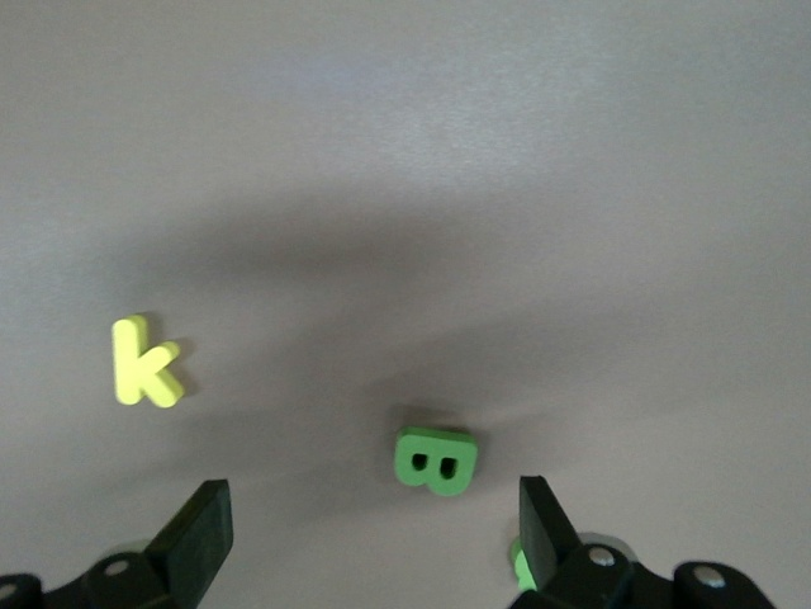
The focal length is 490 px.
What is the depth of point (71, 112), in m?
0.17
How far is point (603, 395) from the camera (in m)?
0.19
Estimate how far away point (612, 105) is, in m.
0.17
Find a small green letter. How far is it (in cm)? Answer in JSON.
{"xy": [432, 457], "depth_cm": 19.1}
